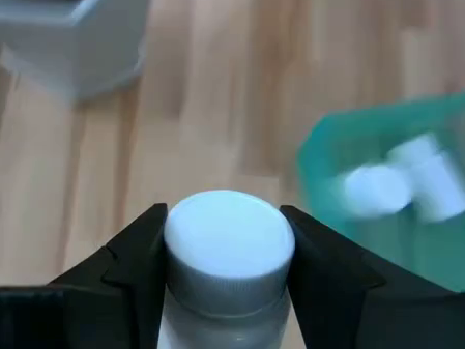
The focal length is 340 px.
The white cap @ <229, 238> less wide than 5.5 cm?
yep
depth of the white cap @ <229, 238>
8.8 cm
